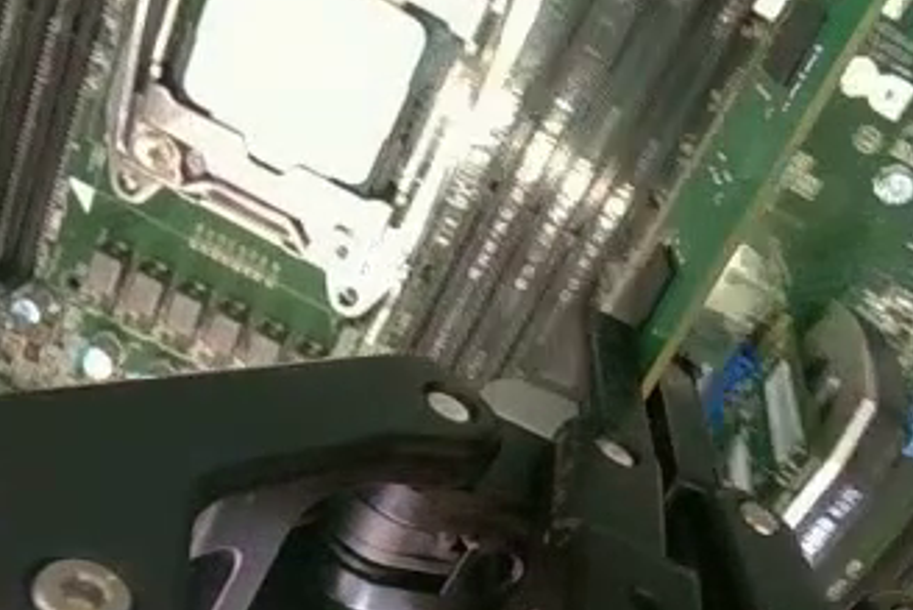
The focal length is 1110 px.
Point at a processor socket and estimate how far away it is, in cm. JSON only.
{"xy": [332, 20], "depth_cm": 22.3}
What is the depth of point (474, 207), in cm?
24.3
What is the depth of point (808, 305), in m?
0.25
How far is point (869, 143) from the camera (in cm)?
22.8
